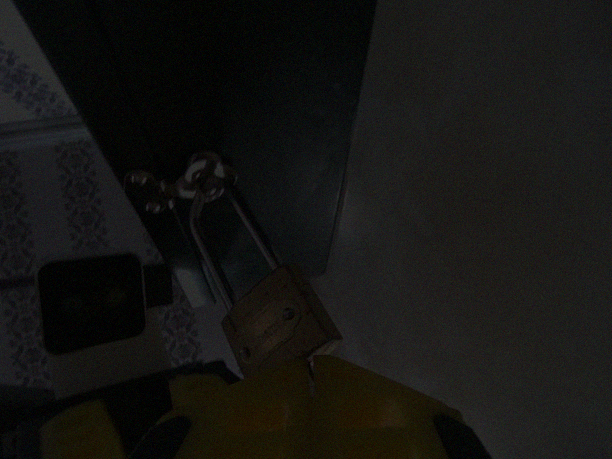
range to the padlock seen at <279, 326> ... 4.0 inches.
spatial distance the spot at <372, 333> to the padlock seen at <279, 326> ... 3.2 inches.
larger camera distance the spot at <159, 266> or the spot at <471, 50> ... The spot at <159, 266>.
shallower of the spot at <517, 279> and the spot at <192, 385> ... The spot at <517, 279>.
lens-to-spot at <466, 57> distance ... 2.9 inches.
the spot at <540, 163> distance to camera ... 2.4 inches.
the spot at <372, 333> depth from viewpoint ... 6.7 inches.
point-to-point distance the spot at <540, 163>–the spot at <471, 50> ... 1.0 inches.
